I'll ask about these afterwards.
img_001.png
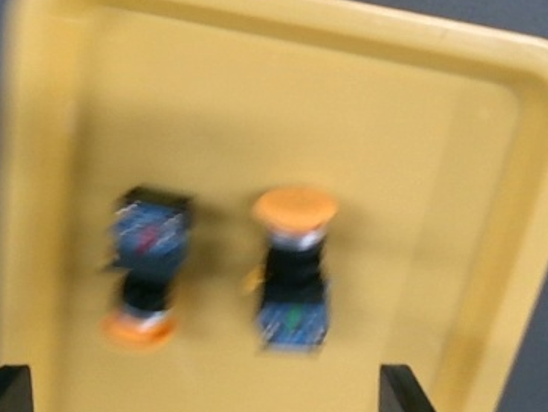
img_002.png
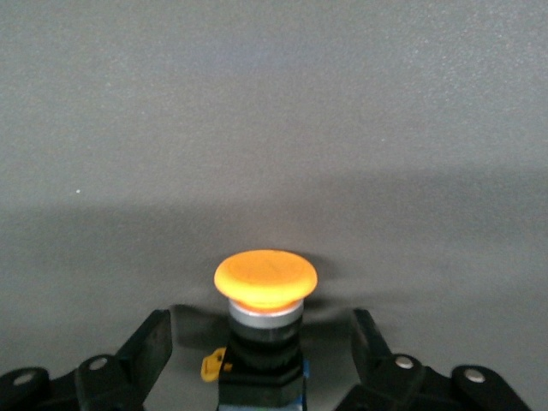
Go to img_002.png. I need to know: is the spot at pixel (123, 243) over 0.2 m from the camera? no
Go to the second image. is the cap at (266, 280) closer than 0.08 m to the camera no
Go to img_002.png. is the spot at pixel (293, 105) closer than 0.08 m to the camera no
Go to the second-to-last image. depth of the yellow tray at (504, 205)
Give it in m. 0.298 m
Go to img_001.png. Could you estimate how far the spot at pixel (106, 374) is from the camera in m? 0.354 m
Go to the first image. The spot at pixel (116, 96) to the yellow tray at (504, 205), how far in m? 0.202 m
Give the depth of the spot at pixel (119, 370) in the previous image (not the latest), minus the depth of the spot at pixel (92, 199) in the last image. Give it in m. 0.206 m
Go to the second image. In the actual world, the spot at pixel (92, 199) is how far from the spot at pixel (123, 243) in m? 0.024 m
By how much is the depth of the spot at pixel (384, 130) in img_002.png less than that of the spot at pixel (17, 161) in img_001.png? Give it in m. 0.152 m
